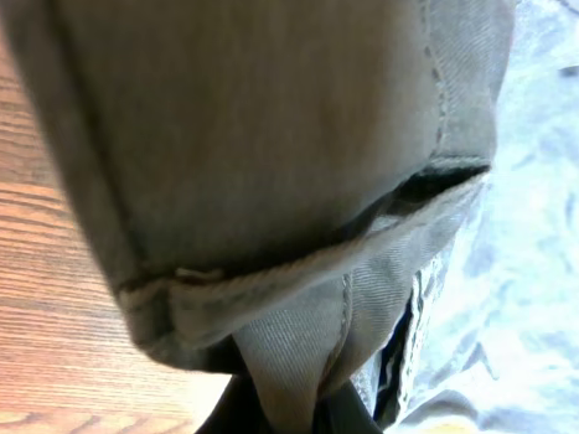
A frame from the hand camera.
Query: Hey, which is nearer the camera, the spot at pixel column 20, row 280 or the spot at pixel column 165, row 394?
Result: spot at pixel column 20, row 280
Query: what is distance of the spot at pixel column 197, row 378 to the camera
Answer in centimetres. Roughly is fine.
Result: 27
Query: If I drew a straight line from the spot at pixel column 468, row 366 to the spot at pixel column 20, row 280, how long would it be in centimetres? Roughly is fine.
Result: 28
Query: Guess how far the spot at pixel column 468, row 366 is from the lens. Answer in centimetres. Roughly is fine.
Result: 27
